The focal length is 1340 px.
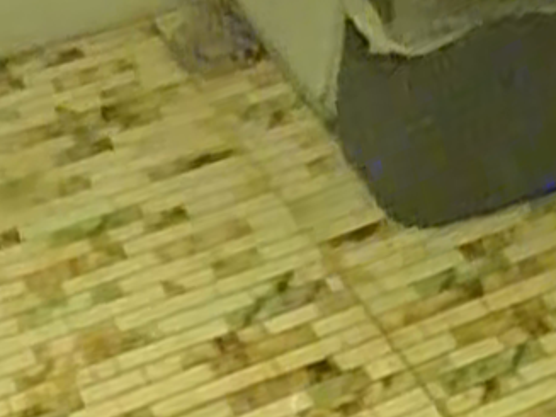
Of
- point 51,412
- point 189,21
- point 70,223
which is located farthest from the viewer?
point 189,21

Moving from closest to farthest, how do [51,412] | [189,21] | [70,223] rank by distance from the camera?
[51,412]
[70,223]
[189,21]

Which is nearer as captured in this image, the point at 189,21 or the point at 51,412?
the point at 51,412

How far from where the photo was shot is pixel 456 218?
103.7cm

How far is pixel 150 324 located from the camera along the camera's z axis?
94.2 centimetres

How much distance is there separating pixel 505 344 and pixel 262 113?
0.917 feet

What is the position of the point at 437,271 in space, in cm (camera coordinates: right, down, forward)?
(11.6, 4.6, 99.4)

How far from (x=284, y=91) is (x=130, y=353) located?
28.1 cm

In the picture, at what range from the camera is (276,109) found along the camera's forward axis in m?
1.091

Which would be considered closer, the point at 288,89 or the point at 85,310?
the point at 85,310

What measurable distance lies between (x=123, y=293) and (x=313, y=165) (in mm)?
194

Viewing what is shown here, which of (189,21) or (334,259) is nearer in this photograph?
(334,259)

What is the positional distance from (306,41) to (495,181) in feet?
0.634

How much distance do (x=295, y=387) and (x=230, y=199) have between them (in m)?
0.172

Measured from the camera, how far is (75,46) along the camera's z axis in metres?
1.150

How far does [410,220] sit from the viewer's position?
3.397 ft

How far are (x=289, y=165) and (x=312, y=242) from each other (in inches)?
2.88

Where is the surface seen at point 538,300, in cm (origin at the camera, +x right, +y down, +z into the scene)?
(18.5, 6.5, 98.0)

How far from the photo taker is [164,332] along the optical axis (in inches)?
37.01

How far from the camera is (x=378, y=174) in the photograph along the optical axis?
1047mm

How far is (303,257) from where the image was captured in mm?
994

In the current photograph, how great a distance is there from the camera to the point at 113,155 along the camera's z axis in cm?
105.5

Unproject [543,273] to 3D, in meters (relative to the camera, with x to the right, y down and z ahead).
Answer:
(0.192, 0.047, 0.999)
